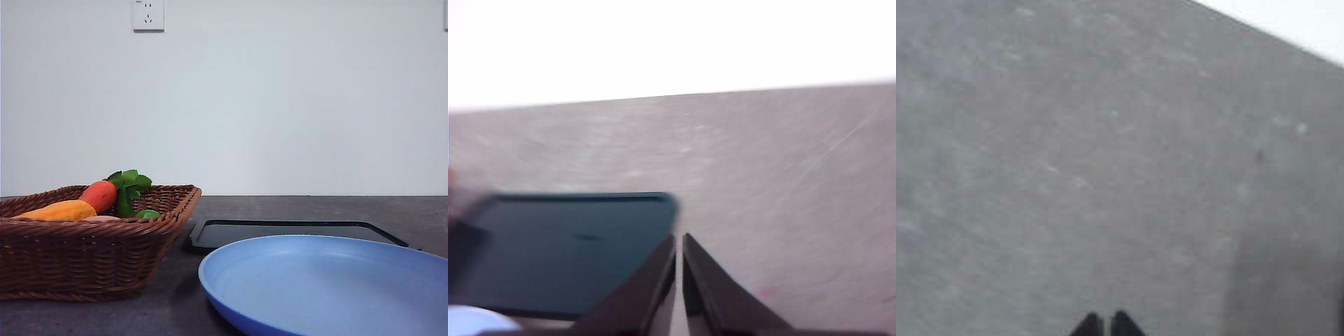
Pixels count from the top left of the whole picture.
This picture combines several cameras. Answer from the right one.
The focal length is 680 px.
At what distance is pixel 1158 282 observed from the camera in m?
0.339

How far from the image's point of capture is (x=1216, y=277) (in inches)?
14.12

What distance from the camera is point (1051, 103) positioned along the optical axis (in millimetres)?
447

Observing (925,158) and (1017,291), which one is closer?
(1017,291)

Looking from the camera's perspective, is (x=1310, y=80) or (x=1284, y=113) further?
(x=1310, y=80)

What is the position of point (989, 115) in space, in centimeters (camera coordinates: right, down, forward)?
(-7.8, -3.2, 40.9)

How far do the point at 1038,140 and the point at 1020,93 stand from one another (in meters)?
0.052

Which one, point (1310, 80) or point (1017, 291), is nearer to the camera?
point (1017, 291)

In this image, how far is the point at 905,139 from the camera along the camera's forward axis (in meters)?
0.362

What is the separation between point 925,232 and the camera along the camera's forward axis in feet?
1.017

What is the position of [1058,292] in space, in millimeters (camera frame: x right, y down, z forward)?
(-28, 56, 308)

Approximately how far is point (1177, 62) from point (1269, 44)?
0.172m

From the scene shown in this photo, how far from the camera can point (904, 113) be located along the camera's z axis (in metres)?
0.380

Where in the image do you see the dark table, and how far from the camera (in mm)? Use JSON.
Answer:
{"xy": [917, 196], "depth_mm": 329}

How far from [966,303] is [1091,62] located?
0.902 ft

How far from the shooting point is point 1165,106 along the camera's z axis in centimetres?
50.1

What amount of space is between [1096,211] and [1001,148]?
0.067 m

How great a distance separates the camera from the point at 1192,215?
39.8 centimetres
